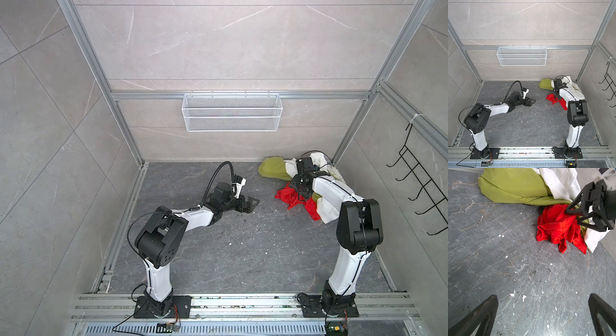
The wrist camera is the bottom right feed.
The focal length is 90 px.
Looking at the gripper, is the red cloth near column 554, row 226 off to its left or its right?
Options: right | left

right

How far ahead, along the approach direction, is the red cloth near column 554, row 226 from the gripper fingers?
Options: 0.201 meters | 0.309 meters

0.201 meters

